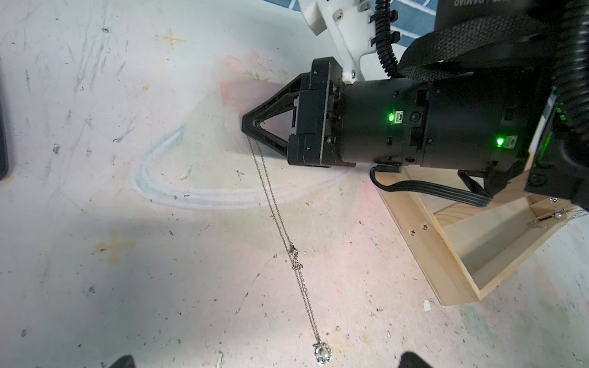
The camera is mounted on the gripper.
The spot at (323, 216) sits 0.267 m from the camera.
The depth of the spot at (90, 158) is 0.190 m.
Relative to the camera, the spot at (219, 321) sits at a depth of 0.183 m.
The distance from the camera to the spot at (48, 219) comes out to 0.161 m.
